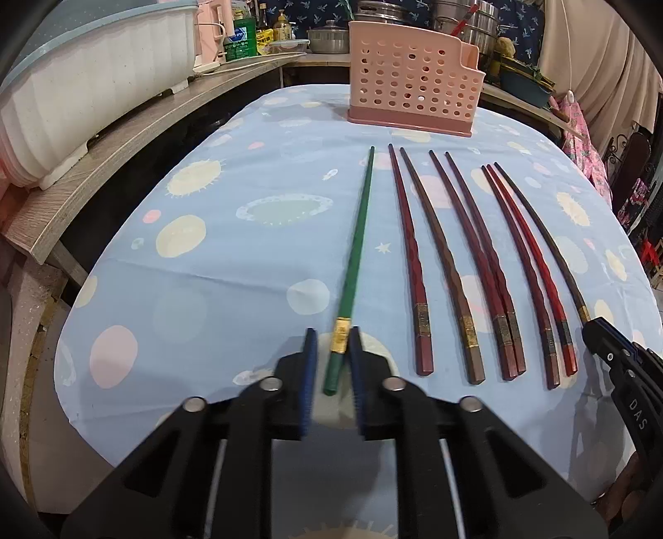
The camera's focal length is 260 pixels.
**Question:** Need depth of the pink perforated utensil basket at (414, 83) from the camera. [metres] Just the number.
**Answer:** 0.245

**Question:** How far is the blue spotted tablecloth at (232, 265) from me, looking through this camera in metres? Just the number.
**Answer:** 0.157

**Question:** I'd like the distance from the camera to the surface at (247, 70). [metres] Just the number.
**Answer:** 0.363

**Question:** Between the surface at (359, 67) and the surface at (304, 467), which is further from where the shot was taken?
**Answer:** surface at (359, 67)

**Question:** How far away from the viewer does the green chopstick at (356, 236) sit in metres? Just the number.
**Answer:** 0.170

